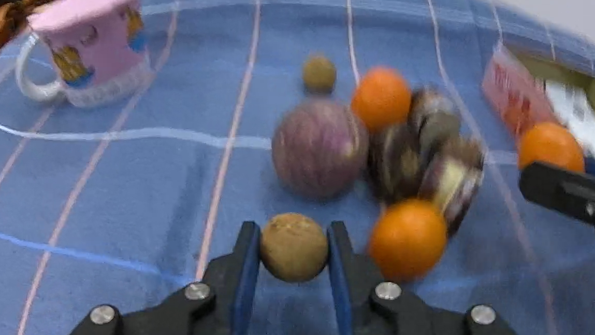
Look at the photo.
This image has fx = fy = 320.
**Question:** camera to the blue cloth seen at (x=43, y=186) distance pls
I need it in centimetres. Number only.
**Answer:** 15.7

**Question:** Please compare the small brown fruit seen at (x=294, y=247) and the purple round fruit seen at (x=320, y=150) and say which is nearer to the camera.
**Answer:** small brown fruit

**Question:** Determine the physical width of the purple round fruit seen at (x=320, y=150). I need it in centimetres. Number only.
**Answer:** 4.5

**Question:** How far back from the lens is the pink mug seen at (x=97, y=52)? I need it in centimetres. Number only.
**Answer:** 19.9

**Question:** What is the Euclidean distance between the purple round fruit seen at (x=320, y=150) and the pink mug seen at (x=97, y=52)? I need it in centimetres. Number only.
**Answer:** 18.5

